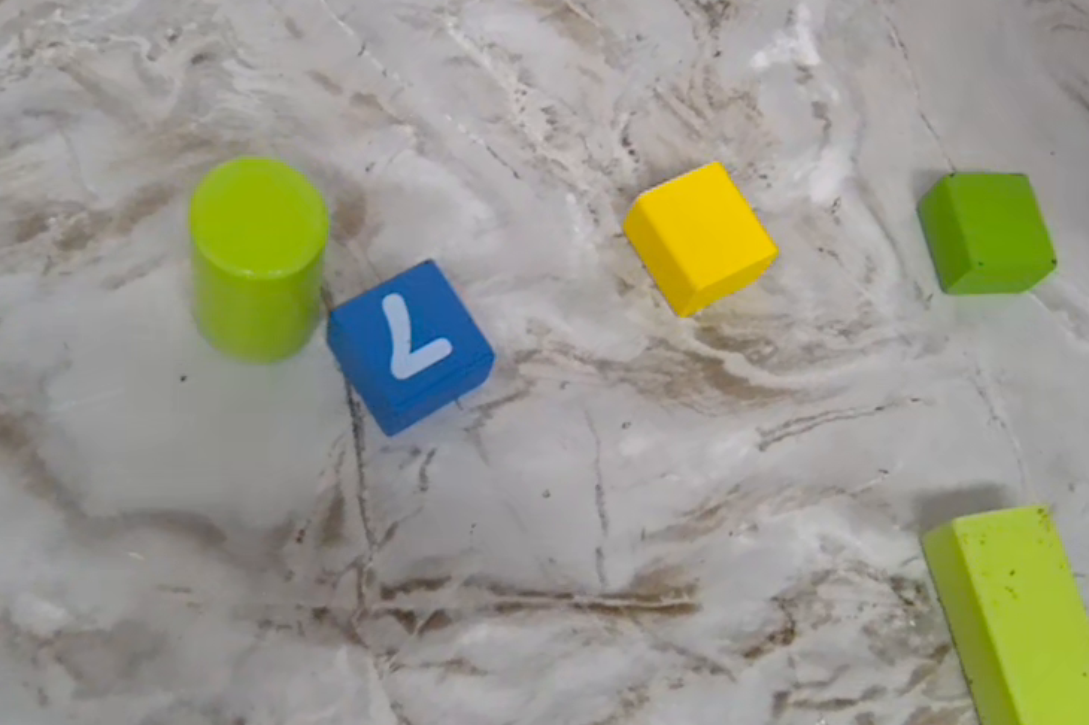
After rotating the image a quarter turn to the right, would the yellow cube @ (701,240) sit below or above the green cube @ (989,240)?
above

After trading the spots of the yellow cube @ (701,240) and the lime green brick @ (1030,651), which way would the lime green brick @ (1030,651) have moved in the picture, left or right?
left

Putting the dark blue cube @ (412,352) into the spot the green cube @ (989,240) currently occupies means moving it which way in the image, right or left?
right

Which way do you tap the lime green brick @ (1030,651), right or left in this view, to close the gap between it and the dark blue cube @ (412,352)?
left

